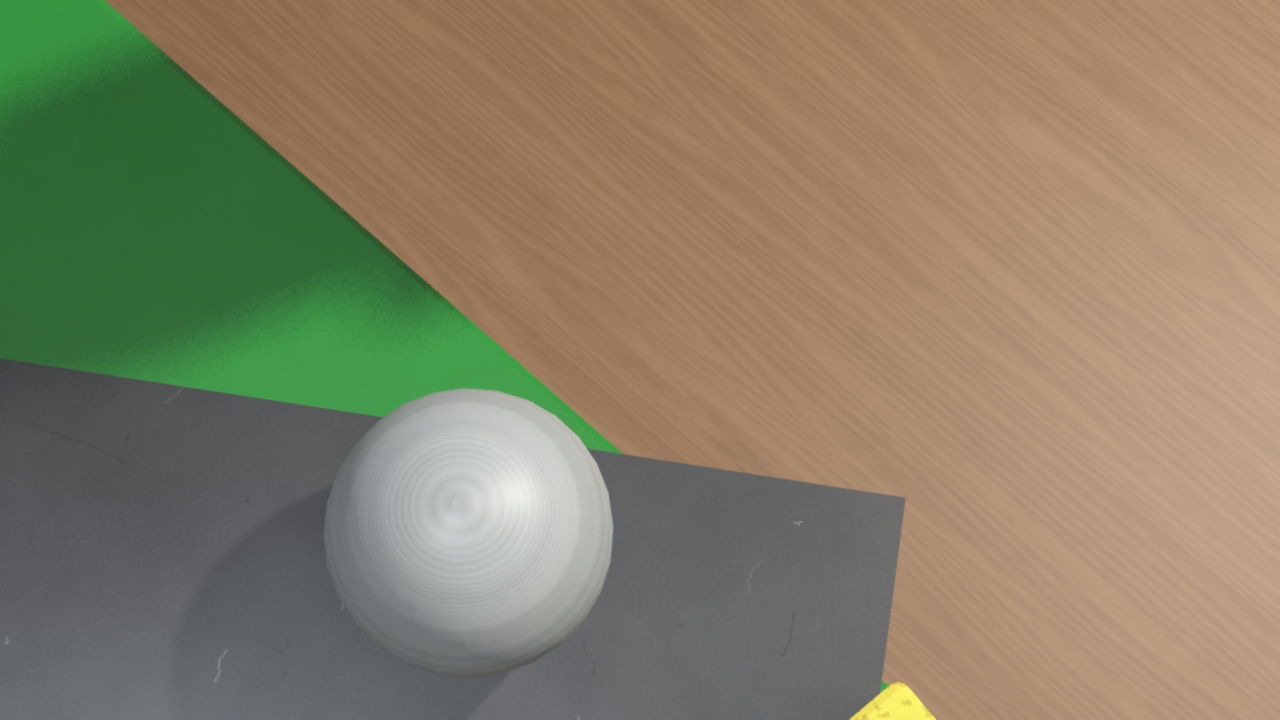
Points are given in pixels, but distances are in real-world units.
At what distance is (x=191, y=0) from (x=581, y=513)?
2.810ft

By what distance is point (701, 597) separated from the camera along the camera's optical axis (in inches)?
22.78

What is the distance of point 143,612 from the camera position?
57.7cm

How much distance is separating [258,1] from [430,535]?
2.800 feet

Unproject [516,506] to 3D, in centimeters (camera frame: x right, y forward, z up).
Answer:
(-2.7, 51.9, -3.2)

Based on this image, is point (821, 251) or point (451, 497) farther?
point (821, 251)

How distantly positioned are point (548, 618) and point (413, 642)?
0.031m

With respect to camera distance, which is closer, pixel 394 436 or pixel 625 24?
pixel 394 436

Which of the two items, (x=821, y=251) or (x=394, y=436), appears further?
(x=821, y=251)

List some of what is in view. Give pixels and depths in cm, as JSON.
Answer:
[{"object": "ball", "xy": [468, 532], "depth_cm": 51.5}]

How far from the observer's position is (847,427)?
125.9 cm

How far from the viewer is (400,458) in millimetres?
524

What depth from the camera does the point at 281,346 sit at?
1.951ft

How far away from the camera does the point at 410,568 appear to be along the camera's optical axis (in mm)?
517

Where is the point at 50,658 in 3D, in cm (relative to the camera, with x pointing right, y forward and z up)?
(-14.3, 57.4, -7.2)

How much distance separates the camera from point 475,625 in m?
0.521

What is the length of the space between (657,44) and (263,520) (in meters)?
0.768

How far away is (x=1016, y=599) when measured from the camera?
123.6 centimetres
